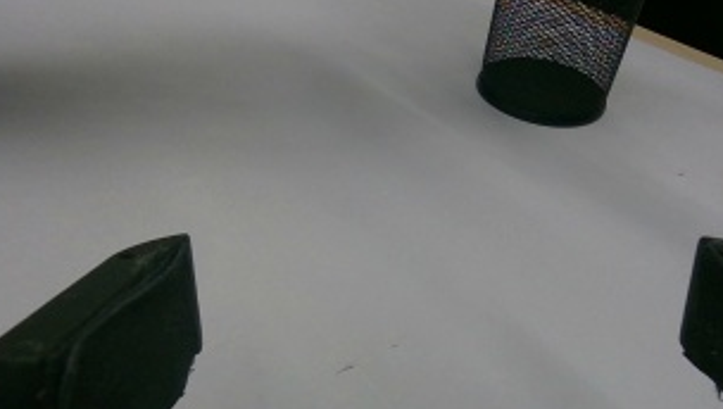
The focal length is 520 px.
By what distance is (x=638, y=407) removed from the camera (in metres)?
0.162

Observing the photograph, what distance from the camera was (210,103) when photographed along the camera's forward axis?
0.984ft

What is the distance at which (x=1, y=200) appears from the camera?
227 millimetres

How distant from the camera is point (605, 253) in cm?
22.0

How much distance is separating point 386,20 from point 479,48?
0.080m

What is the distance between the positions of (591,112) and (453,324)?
0.600 feet

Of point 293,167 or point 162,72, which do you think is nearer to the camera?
point 293,167

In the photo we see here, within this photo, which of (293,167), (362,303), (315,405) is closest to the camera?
(315,405)

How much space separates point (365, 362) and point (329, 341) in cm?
1.5

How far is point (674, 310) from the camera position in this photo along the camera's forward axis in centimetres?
19.5

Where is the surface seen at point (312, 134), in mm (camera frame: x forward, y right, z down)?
(280, -25, -37)

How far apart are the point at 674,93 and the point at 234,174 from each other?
0.984 ft

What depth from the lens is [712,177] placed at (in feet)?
0.886

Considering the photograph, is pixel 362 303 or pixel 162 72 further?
pixel 162 72

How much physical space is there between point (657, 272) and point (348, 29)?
279mm

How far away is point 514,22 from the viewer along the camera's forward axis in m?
0.284

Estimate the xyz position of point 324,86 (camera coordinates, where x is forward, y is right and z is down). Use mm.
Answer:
(324, -22, -72)

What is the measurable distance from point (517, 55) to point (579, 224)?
111mm

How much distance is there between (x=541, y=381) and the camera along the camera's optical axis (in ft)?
0.555

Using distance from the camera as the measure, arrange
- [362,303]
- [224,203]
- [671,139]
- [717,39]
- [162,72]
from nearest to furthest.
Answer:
1. [362,303]
2. [224,203]
3. [671,139]
4. [162,72]
5. [717,39]

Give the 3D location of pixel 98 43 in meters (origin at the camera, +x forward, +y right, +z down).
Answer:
(0.349, -0.170, -0.104)

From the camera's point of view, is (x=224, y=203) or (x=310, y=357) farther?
(x=224, y=203)

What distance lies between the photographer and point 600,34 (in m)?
0.269
